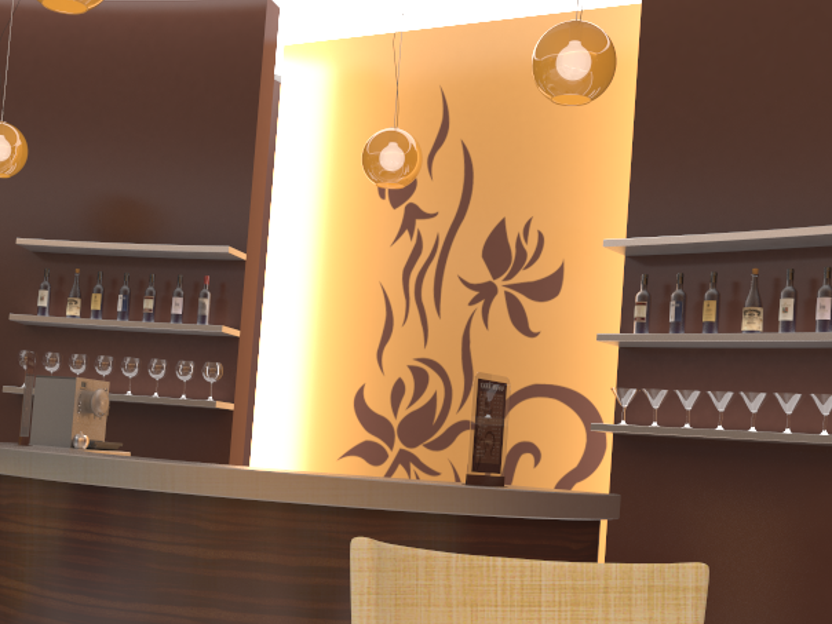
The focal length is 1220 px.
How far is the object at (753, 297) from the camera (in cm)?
539.5
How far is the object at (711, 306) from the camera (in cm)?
551.5
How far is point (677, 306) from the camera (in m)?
5.577
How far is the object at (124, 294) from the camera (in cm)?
712.5
